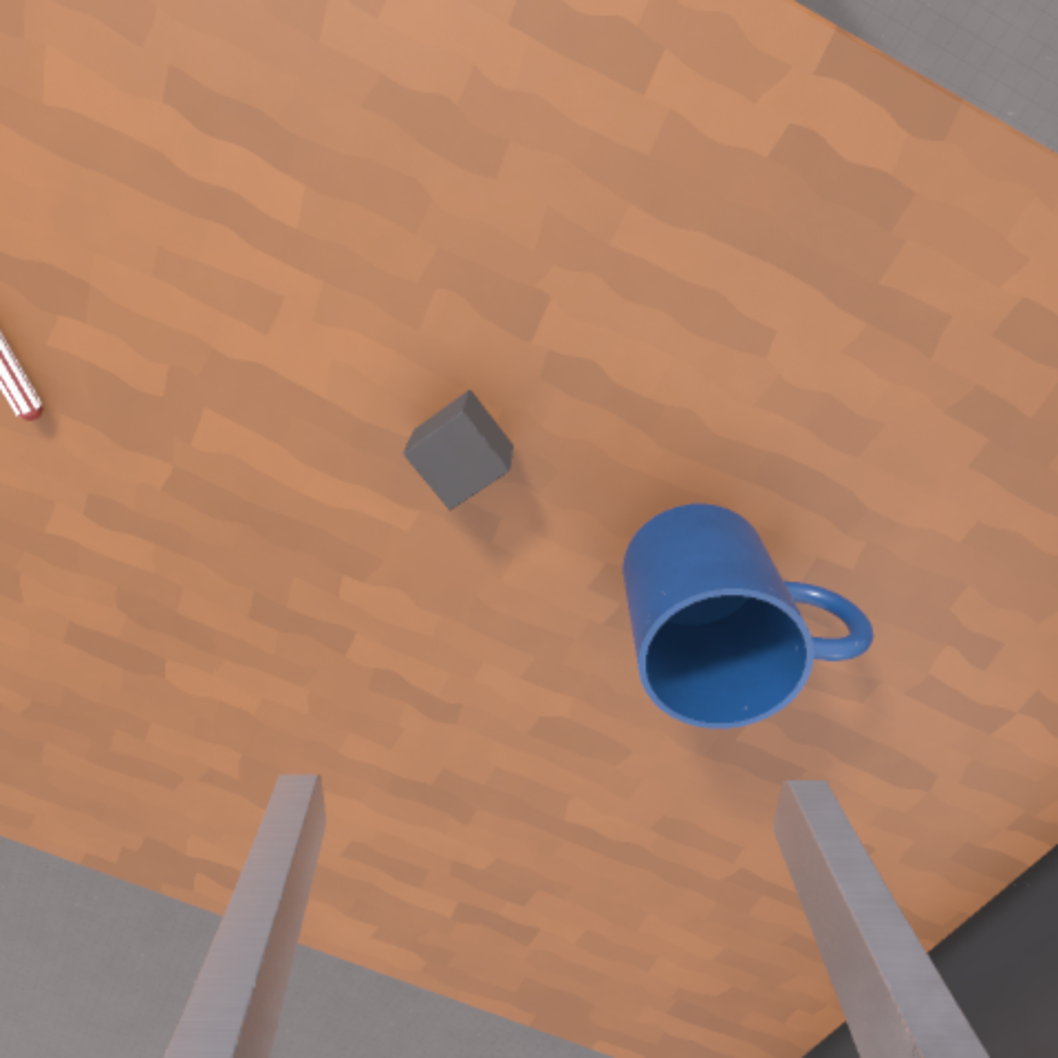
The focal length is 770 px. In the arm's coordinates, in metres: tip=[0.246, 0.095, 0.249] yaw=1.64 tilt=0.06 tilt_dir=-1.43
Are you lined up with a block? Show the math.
Block: at (459, 450)
Where the gripper would land: (552, 382)
Offset right in the image ≈ -0.041 m
Offset up in the image ≈ -0.022 m
Image right, in the arm's axes = (cos(yaw), sin(yaw)) = (cos(1.64), sin(1.64)) = (-0.069, 0.998)
Image up, in the arm's axes = (-sin(yaw), cos(yaw)) = (-0.998, -0.069)
Move = offset right × image right + offset up × image up = -0.041 × (-0.069, 0.998) + (-0.022) × (-0.998, -0.069) = (0.025, -0.039) m
New position = tip + move = (0.246, 0.095) + (0.025, -0.039) = (0.271, 0.056) m
Length of the move = √(0.025² + (-0.039)²) = 0.046 m
Lined up (within 0.02 m)? 0.046 ≥ 0.02, so no
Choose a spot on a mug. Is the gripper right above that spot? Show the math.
Mug: at (724, 635)
Where the gripper would land: (552, 382)
Offset right in the image ≈ 0.093 m
Offset up in the image ≈ -0.127 m
Image right, in the arm's axes = (cos(yaw), sin(yaw)) = (cos(1.64), sin(1.64)) = (-0.069, 0.998)
Image up, in the arm's axes = (-sin(yaw), cos(yaw)) = (-0.998, -0.069)
Move = offset right × image right + offset up × image up = 0.093 × (-0.069, 0.998) + (-0.127) × (-0.998, -0.069) = (0.120, 0.102) m
New position = tip + move = (0.246, 0.095) + (0.120, 0.102) = (0.366, 0.197) m
Length of the move = √(0.120² + 0.102²) = 0.157 m
Lined up (within 0.02 m)? 0.157 ≥ 0.02, so no
